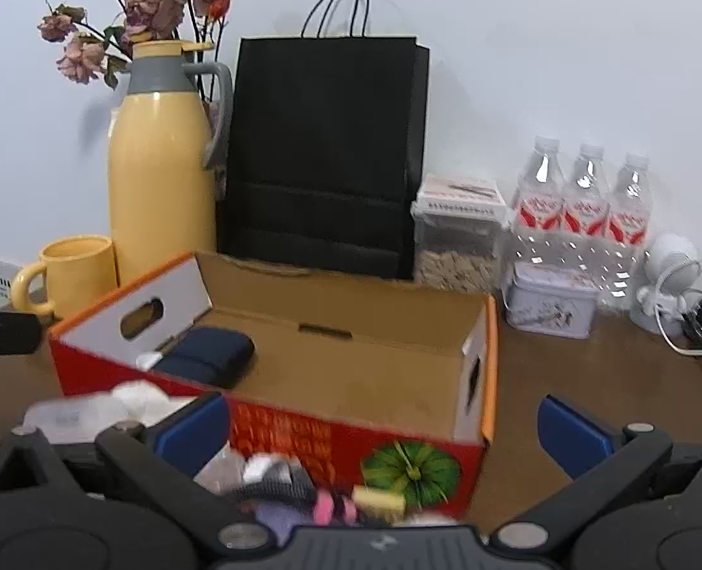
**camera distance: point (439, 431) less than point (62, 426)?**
no

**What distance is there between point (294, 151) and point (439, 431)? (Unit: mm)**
398

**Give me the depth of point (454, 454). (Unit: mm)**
249

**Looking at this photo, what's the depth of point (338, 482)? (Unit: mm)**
281

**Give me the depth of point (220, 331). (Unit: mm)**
431

